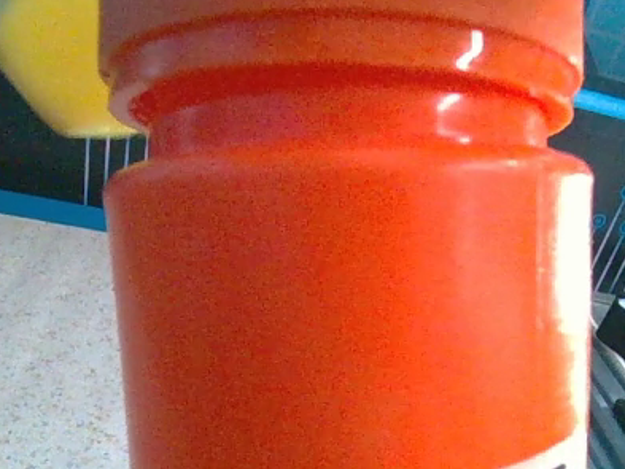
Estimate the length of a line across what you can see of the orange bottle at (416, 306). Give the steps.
True size ≈ 4.6 cm
Edge pixels: (118, 306), (589, 306)
Size in the image = 589 − 118 = 471 px
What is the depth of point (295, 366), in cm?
5.1
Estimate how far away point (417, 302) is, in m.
0.05
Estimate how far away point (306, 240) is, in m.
0.05
